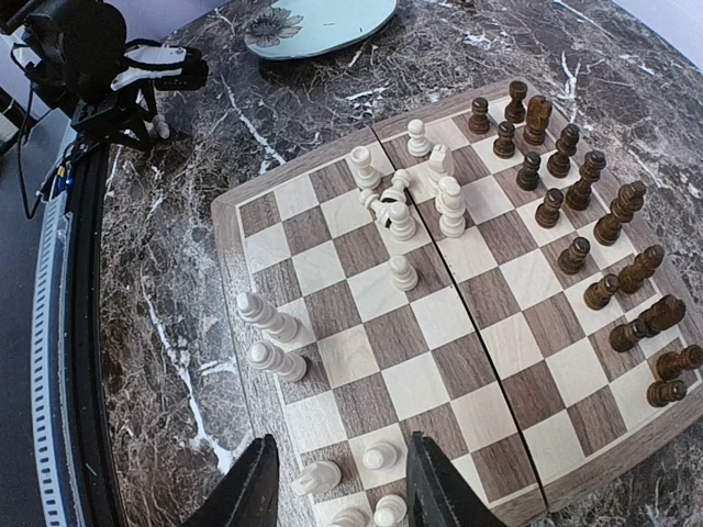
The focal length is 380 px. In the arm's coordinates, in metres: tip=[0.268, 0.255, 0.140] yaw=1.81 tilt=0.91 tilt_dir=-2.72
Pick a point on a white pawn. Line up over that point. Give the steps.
White pawn: at (419, 145)
Where the gripper would land: (386, 443)
Error right in the image ≈ 0.033 m
Error up in the image ≈ 0.189 m
Image right, in the arm's axes = (cos(yaw), sin(yaw)) = (cos(1.81), sin(1.81)) = (-0.237, 0.972)
Image up, in the arm's axes = (-sin(yaw), cos(yaw)) = (-0.972, -0.237)
Move = error right × image right + error up × image up = 0.033 × (-0.237, 0.972) + 0.189 × (-0.972, -0.237) = (-0.192, -0.013) m
New position = tip + move = (0.268, 0.255) + (-0.192, -0.013) = (0.076, 0.242) m
Length of the move = √((-0.192)² + (-0.013)²) = 0.192 m
Already lined up (within 0.02 m)? 0.192 ≥ 0.02, so no
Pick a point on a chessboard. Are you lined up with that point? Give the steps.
Chessboard: at (491, 359)
Where the gripper would land: (386, 443)
Error right in the image ≈ 0.059 m
Error up in the image ≈ 0.042 m
Image right, in the arm's axes = (cos(yaw), sin(yaw)) = (cos(1.81), sin(1.81)) = (-0.237, 0.972)
Image up, in the arm's axes = (-sin(yaw), cos(yaw)) = (-0.972, -0.237)
Move = error right × image right + error up × image up = 0.059 × (-0.237, 0.972) + 0.042 × (-0.972, -0.237) = (-0.055, 0.047) m
New position = tip + move = (0.268, 0.255) + (-0.055, 0.047) = (0.213, 0.302) m
Length of the move = √((-0.055)² + 0.047²) = 0.072 m
Lined up (within 0.02 m)? 0.072 ≥ 0.02, so no
